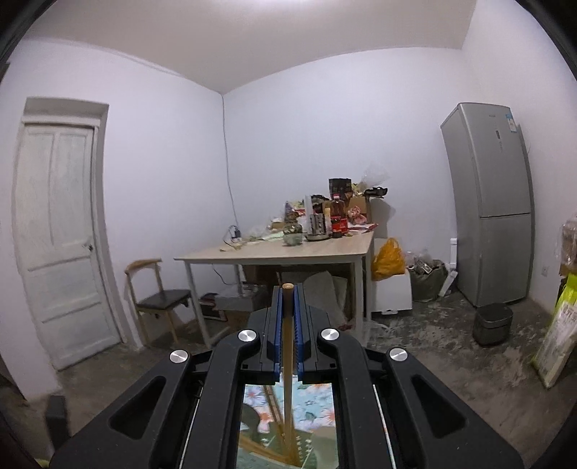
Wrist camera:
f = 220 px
### When you look at this picture and think about how far things are from the camera, which would you say is nearer, the point at x=331, y=216 or the point at x=219, y=203? Return JSON.
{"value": "point at x=331, y=216"}

### Please verify whether the lens is less than 4.2 metres from the point at x=395, y=123. Return JSON.
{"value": true}

### distance from camera to the point at x=357, y=195, in meters? Return JSON.
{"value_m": 1.82}

### What's the distance to the point at x=158, y=330 from the camera position, in meters? Return JSON.
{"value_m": 1.59}

### What is the distance between the camera and the point at x=119, y=162, in meters? Return JSON.
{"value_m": 1.37}

### Looking at this photo, what's the depth of the point at x=354, y=147, in meters? Return JSON.
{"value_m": 2.04}

### Distance of the point at x=395, y=123 relative to the point at x=158, y=330, in meters? Return JSON.
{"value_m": 2.96}

